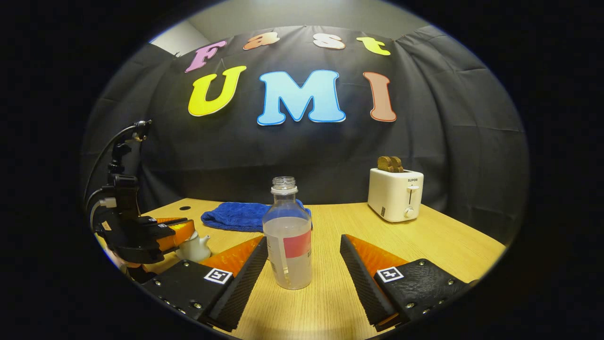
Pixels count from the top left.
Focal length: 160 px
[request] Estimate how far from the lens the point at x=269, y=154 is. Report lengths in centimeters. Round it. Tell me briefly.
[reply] The distance between the lens and the point at x=269, y=154 is 55 centimeters.
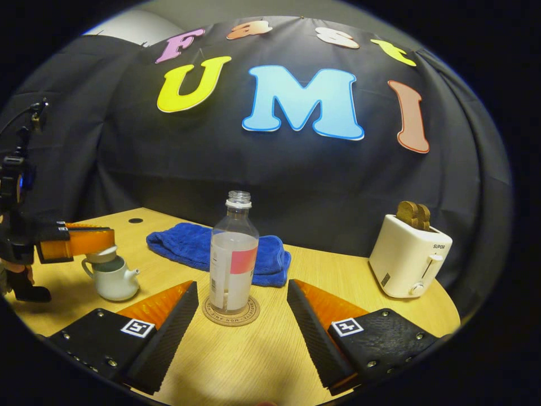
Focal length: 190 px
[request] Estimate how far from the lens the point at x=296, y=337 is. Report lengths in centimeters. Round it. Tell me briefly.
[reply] The distance between the lens and the point at x=296, y=337 is 18 centimeters.
